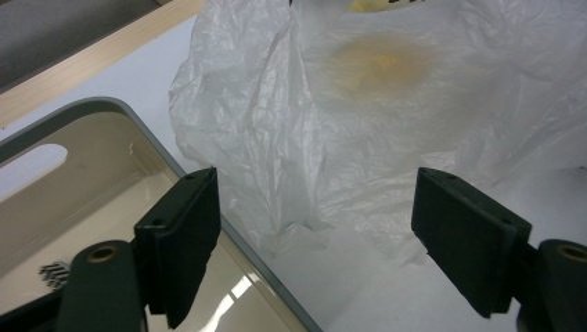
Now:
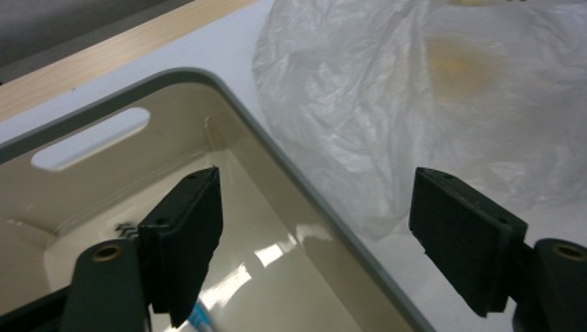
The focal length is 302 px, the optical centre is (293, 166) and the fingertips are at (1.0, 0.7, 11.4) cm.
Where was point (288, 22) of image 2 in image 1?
[209, 41]
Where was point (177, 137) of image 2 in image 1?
[105, 167]
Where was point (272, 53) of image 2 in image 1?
[190, 73]
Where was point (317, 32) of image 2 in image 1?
[235, 51]
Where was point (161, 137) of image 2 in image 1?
[86, 170]
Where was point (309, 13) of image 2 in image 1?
[228, 31]
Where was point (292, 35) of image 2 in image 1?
[212, 54]
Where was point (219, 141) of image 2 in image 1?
[152, 166]
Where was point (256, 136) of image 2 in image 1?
[164, 160]
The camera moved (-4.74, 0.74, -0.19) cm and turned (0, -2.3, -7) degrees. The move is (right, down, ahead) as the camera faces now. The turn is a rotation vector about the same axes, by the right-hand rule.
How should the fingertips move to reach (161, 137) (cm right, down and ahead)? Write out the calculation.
In image 1: (86, 170)
Lens distortion: small
With the camera's turn undone = (86, 170) rotated by (0, 2.3, 7) degrees = (104, 146)
Shift in x = 104 - 161 = -57 px
Pixels from centre = 104 - 293 = -189 px
Depth = (focal length · move right - pixels from centre · move ahead) / shift = (302 · (-4.74) - (-189) · (-0.19)) / (-57) = (-1431.48 - 35.91) / (-57) = -1467.39 / (-57) = 25.7 cm
Right of the camera = (x - centre x) · depth / focal length = (161 - 293) · 25.7 / 302 = -11.2 cm
Down from the camera = (y - centre y) · depth / focal length = (137 - 166) · 25.7 / 302 = -2.5 cm
From the fingertips = (right, down, depth) - fingertips = (-11.2, -2.5, 25.7) - (1.0, 0.7, 11.4) = (-12.2, -3.2, 14.3) cm
Between the fingers? no
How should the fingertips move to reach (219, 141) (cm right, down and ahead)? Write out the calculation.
In image 1: (152, 166)
Lens distortion: small
With the camera's turn undone = (152, 166) rotated by (0, 2.3, 7) degrees = (167, 150)
Shift in x = 167 - 219 = -52 px
Pixels from centre = 167 - 293 = -126 px
Depth = (focal length · move right - pixels from centre · move ahead) / shift = (302 · (-4.74) - (-126) · (-0.19)) / (-52) = (-1431.48 - 23.94) / (-52) = -1455.42 / (-52) = 28.0 cm
Right of the camera = (x - centre x) · depth / focal length = (219 - 293) · 28.0 / 302 = -6.9 cm
Down from the camera = (y - centre y) · depth / focal length = (141 - 166) · 28.0 / 302 = -2.3 cm
From the fingertips = (right, down, depth) - fingertips = (-6.9, -2.3, 28.0) - (1.0, 0.7, 11.4) = (-7.9, -3.0, 16.6) cm
Between the fingers? no
